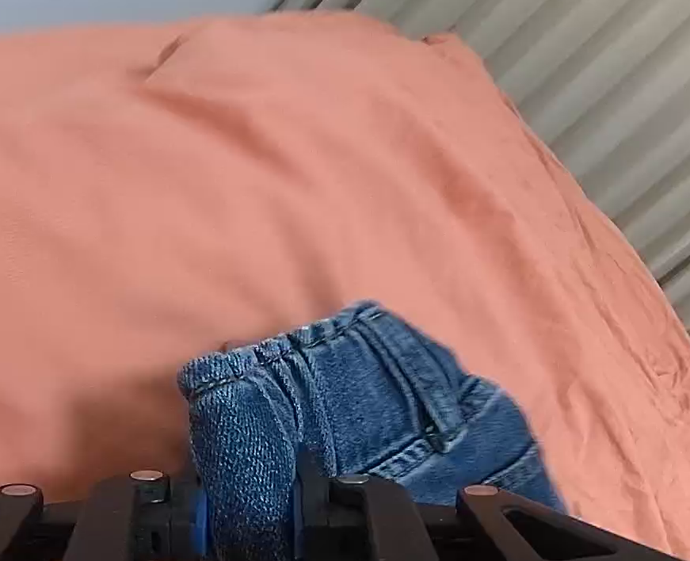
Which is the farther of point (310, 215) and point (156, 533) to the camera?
point (310, 215)

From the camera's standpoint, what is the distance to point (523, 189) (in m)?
0.68

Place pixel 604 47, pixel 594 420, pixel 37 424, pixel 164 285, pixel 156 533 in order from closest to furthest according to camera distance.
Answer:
1. pixel 156 533
2. pixel 37 424
3. pixel 164 285
4. pixel 594 420
5. pixel 604 47

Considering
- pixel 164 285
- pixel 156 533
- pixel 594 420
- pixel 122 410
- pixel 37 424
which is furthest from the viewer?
pixel 594 420

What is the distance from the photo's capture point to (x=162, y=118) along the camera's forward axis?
0.774 ft

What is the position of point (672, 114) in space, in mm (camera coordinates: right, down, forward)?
(901, -450, 1385)

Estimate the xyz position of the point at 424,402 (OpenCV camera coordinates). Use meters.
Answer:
(0.025, 0.037, 0.178)

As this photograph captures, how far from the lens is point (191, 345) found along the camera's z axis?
7.43 inches

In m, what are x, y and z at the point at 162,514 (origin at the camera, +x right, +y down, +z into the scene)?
(-0.030, 0.040, 0.092)

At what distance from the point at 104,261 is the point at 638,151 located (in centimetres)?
158.4

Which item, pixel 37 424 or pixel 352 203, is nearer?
pixel 37 424

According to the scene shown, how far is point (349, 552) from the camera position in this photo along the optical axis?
98mm

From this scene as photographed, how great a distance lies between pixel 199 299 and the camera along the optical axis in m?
0.20

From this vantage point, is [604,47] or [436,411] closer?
[436,411]

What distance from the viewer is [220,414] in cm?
13.7

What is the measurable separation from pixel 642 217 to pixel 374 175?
4.721 feet

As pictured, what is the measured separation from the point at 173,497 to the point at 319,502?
0.089 ft

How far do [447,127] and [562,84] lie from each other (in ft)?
3.37

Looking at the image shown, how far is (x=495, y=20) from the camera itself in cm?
141.4

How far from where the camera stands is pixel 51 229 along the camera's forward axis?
0.17 metres

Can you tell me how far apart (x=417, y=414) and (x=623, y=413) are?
0.42 m

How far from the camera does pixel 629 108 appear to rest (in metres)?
1.41

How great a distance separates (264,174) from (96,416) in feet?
0.47
